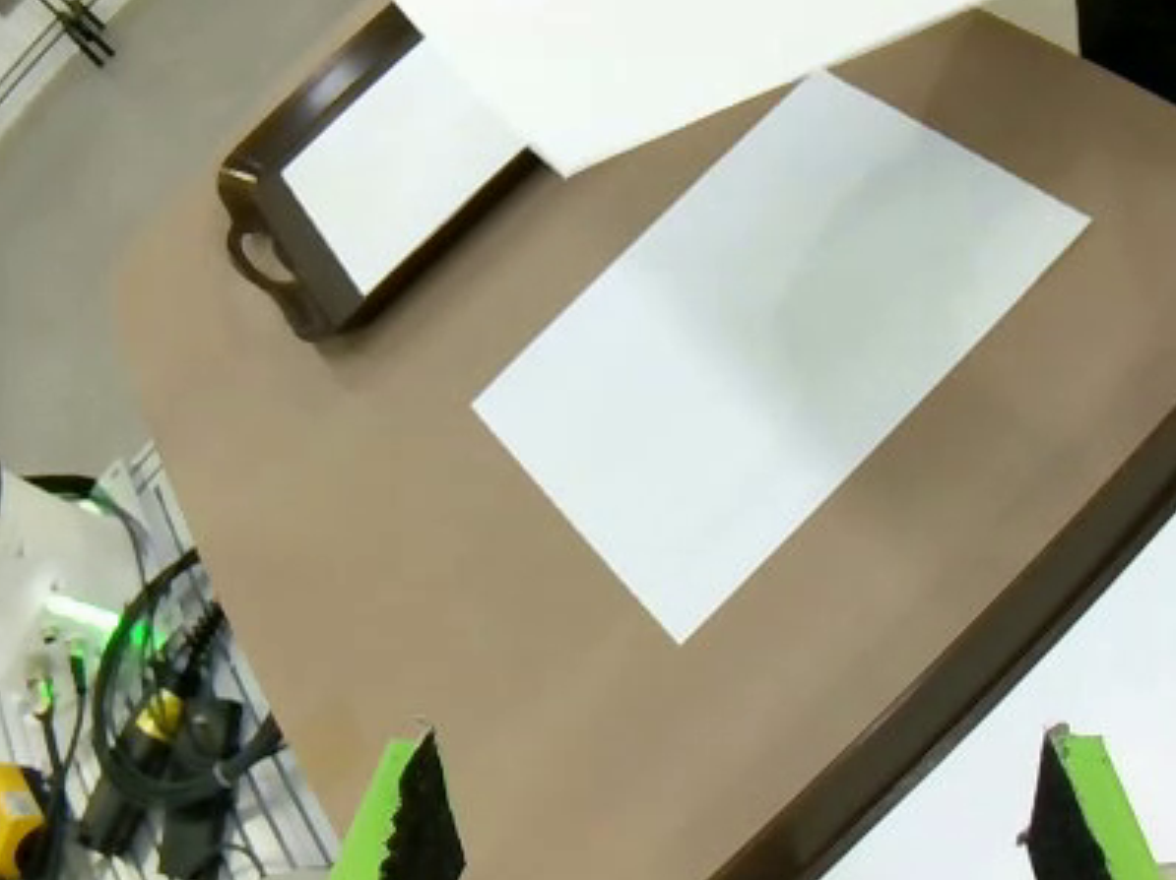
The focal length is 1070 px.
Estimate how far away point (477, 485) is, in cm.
58.5
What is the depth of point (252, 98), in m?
2.602
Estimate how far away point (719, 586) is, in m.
0.504
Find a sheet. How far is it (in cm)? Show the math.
Location: (822, 279)
Opposite edges: (573, 525), (953, 145)
Span in pixels = √((953 - 573)² + (525 - 145)²) = 537 px
True span ≈ 29.3 cm
Depth = focal length · true span / span in pixels = 1070 · 29.3 / 537 = 58.4 cm
